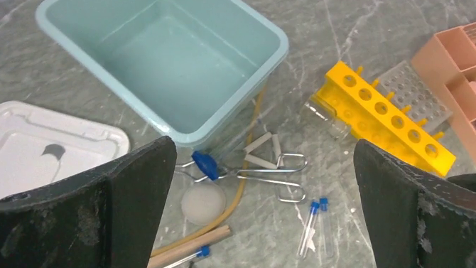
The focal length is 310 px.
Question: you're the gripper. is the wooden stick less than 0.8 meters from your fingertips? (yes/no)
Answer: yes

